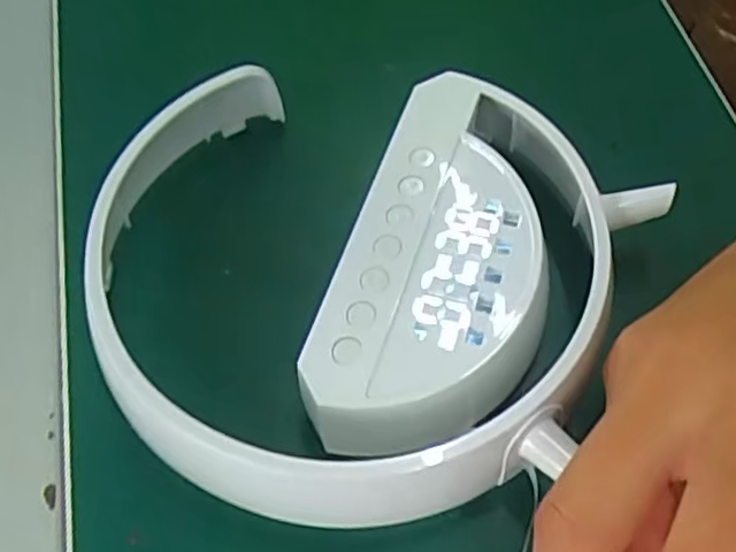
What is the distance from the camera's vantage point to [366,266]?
0.707 ft

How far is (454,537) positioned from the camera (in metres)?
0.200

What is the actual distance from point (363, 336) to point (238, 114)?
113 mm

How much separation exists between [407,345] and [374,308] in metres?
0.014

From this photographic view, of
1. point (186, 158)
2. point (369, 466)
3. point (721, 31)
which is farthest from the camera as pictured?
point (721, 31)

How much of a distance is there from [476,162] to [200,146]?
10.2 centimetres

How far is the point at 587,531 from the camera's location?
0.524 ft

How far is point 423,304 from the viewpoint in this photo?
20.9cm

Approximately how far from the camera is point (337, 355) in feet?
0.666

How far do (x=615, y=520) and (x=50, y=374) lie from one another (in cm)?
16.9

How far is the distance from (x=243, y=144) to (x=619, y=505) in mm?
184

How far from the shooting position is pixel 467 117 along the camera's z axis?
243mm

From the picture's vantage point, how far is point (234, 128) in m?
0.282

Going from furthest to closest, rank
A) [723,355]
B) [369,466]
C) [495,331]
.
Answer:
[495,331] → [369,466] → [723,355]

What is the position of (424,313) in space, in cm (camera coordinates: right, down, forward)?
(1.6, 1.0, 20.8)

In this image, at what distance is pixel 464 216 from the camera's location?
0.222m

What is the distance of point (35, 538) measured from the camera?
210 mm

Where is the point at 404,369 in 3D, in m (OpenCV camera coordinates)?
(0.010, 0.025, 0.200)

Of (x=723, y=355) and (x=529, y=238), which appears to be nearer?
(x=723, y=355)

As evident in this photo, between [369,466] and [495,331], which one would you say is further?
[495,331]

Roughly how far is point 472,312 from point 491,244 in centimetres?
2.3

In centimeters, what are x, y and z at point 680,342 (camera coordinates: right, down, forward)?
(6.9, 1.5, 16.4)

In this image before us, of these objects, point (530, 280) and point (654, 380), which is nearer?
point (654, 380)
